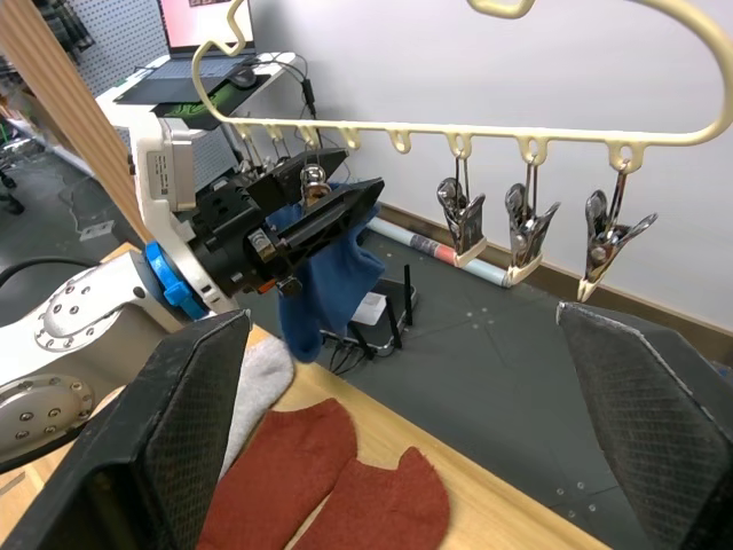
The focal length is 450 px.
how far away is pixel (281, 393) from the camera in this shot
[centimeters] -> 45.0 centimeters
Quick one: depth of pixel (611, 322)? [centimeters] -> 8.6 centimeters
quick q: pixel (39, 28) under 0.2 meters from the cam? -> No
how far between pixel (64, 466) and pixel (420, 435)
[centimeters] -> 36.6 centimeters
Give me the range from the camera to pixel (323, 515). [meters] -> 0.360 meters
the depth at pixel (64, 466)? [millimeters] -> 57 millimeters
